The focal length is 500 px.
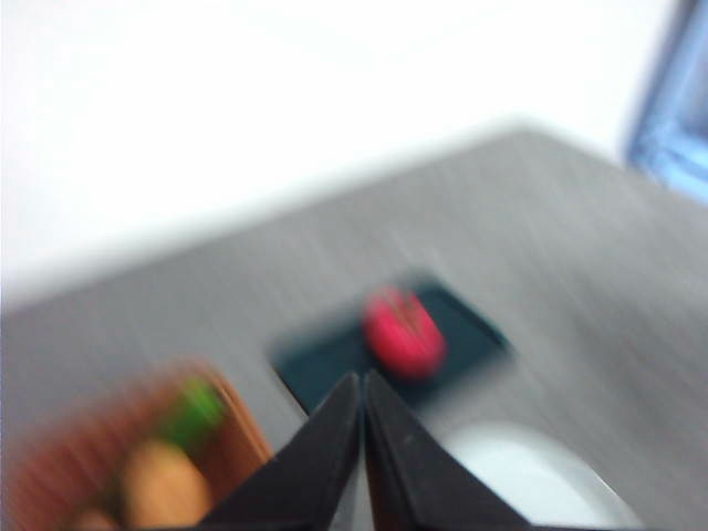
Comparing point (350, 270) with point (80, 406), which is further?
point (350, 270)

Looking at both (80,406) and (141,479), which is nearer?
(141,479)

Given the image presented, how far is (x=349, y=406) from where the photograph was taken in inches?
4.03

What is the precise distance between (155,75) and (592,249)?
71.2 cm

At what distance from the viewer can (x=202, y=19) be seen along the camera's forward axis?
0.640 m

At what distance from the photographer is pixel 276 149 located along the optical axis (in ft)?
2.618

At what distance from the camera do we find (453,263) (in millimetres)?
797

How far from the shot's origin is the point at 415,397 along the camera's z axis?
22.91 inches

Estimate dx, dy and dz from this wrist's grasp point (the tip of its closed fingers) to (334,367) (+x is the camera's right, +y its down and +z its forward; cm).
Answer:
(-3.5, 9.4, 48.8)

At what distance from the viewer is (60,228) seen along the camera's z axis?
2.149 feet

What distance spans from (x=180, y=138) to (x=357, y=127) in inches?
12.32

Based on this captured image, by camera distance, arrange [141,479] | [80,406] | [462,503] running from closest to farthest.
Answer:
1. [462,503]
2. [141,479]
3. [80,406]

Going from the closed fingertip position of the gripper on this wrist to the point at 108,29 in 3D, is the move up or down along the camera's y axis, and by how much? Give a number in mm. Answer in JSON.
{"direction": "up", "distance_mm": 304}

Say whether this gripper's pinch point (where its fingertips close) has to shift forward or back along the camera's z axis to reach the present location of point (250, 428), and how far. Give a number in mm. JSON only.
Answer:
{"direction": "forward", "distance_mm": 338}

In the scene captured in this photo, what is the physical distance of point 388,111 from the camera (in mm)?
907

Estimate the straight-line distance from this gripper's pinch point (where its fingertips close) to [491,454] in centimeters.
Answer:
44.5

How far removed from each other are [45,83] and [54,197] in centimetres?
13.9

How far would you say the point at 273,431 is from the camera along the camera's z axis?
1.763 ft

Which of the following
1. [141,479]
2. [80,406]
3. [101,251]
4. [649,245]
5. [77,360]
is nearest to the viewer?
[141,479]

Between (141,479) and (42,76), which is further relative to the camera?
(42,76)

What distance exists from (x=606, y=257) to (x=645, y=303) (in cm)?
11.5

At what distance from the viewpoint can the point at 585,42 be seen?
1.133m

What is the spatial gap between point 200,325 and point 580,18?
1.006 m

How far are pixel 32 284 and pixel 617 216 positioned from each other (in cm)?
95.8

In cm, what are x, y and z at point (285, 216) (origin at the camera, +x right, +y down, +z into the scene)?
(-13.4, -8.7, 87.8)

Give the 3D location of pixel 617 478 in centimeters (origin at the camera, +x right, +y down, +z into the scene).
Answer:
(26.1, 21.7, 51.5)

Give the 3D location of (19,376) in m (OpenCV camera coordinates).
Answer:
(-0.394, 0.127, 0.579)
